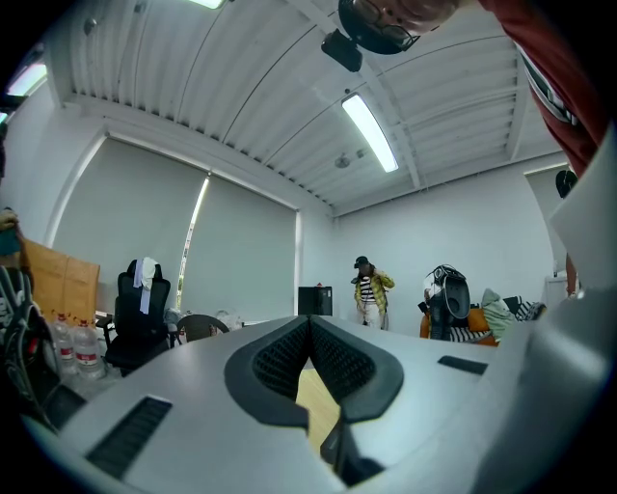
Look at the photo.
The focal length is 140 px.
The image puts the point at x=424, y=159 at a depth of two hundred centimetres.
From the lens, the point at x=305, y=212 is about three hundred eighteen centimetres away.
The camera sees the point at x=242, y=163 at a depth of two hundred twenty centimetres.
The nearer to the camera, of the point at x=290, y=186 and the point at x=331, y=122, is the point at x=331, y=122.
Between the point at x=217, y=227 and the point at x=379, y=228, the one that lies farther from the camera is the point at x=379, y=228.
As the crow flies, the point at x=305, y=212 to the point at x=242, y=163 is one hundred sixty centimetres.
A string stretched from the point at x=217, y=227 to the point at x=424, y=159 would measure three hundred seventy-three centimetres.
